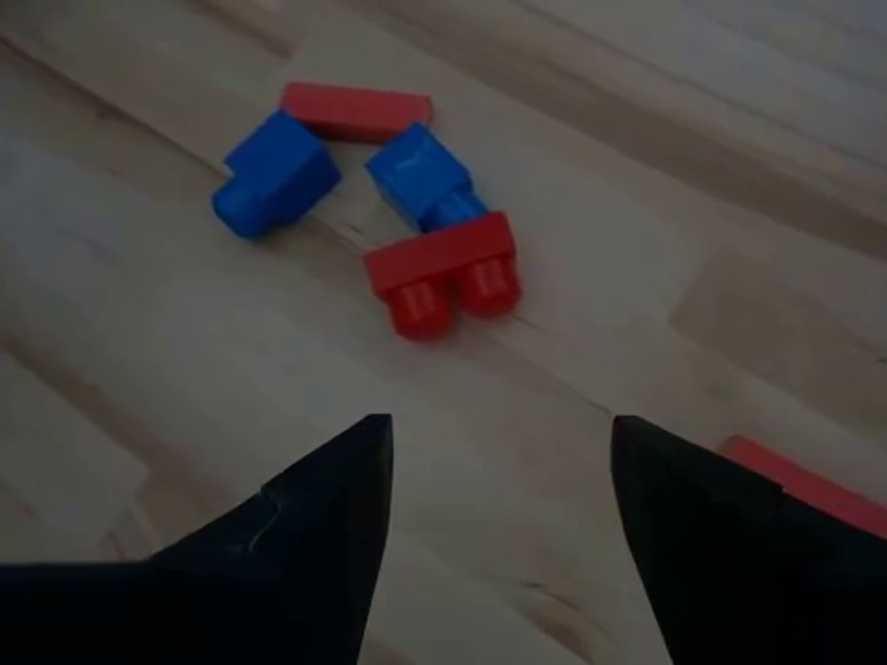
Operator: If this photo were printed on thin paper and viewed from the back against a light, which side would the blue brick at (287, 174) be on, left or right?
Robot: right
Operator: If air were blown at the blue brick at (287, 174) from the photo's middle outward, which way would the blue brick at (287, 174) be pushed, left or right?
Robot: left
